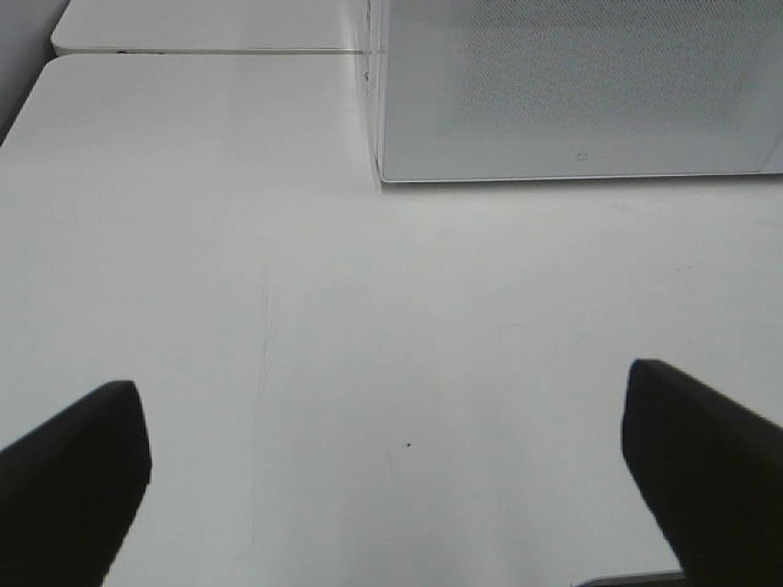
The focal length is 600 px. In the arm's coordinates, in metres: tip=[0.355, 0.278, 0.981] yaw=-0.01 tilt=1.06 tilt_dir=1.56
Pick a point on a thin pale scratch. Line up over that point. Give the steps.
Thin pale scratch: pixel (263, 368)
Going straight down, the gripper lands: below the picture
Offset right in the picture ≈ -0.078 m
Offset up in the picture ≈ 0.160 m
Picture right, in the arm's axes = (cos(yaw), sin(yaw)) = (cos(-0.01), sin(-0.01)) = (1.000, -0.010)
Picture up, in the arm's axes = (-sin(yaw), cos(yaw)) = (0.010, 1.000)
Move = offset right × picture right + offset up × picture up = -0.078 × (1.000, -0.010) + 0.160 × (0.010, 1.000) = (-0.076, 0.161) m
New position = tip + move = (0.355, 0.278) + (-0.076, 0.161) = (0.279, 0.439) m
Distance to move = √((-0.076)² + 0.161²) = 0.178 m
Lined up already (within 0.02 m)? 0.178 ≥ 0.02, so no
